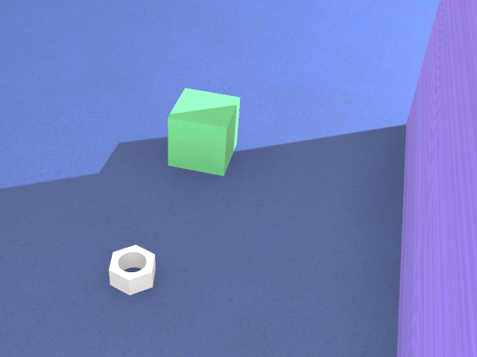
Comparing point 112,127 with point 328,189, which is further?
point 112,127

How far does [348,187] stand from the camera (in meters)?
0.359

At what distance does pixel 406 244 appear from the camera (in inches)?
12.07

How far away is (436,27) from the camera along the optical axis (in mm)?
353

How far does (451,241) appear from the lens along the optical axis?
0.206 m

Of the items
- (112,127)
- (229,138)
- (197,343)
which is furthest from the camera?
(112,127)

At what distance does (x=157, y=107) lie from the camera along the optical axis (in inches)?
16.18

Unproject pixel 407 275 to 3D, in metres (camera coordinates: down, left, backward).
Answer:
(0.043, -0.075, -0.285)

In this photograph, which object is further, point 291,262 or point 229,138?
point 229,138

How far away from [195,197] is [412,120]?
0.457 feet

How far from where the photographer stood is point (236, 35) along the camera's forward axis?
19.64 inches

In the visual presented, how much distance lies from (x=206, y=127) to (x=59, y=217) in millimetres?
89

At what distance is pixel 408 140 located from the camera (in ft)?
1.263

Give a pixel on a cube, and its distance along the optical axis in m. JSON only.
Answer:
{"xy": [203, 131], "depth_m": 0.344}

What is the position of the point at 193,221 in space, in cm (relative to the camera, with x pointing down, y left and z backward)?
(2.2, 2.3, -32.9)

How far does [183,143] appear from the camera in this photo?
1.156 ft

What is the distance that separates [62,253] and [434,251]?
0.172m

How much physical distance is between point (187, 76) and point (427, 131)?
19.1 cm
